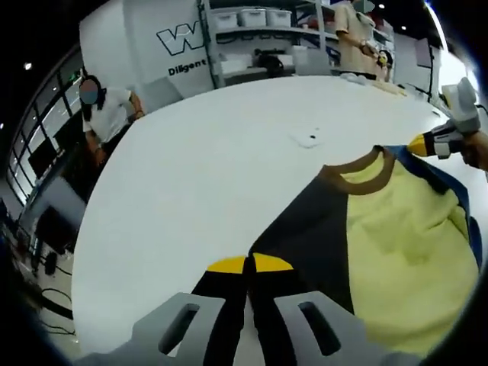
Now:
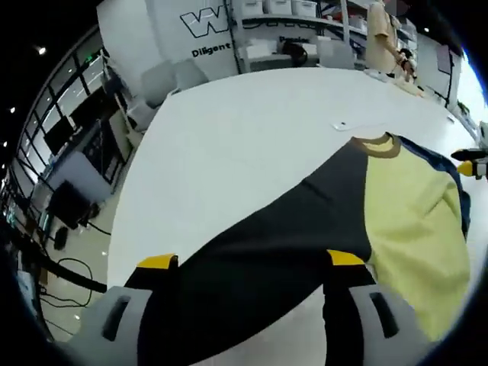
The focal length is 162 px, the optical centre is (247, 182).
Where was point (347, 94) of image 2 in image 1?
[321, 100]
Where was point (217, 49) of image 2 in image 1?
[193, 66]
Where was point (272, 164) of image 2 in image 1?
[211, 205]
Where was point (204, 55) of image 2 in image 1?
[180, 73]
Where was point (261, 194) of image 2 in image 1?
[193, 249]
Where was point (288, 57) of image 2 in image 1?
[264, 70]
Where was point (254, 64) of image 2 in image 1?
[228, 79]
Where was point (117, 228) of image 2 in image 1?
[74, 268]
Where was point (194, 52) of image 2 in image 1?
[170, 70]
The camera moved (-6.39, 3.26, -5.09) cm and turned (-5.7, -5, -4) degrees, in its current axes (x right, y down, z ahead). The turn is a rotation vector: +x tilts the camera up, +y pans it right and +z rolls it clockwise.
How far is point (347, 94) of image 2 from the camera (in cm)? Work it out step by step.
Match in image 1: (321, 100)
Lens distortion: too large to triangulate
Depth by eye ≈ 40.0 cm
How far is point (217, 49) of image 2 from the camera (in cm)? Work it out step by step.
Match in image 1: (193, 66)
Lens distortion: too large to triangulate
Depth by eye ≈ 163.4 cm
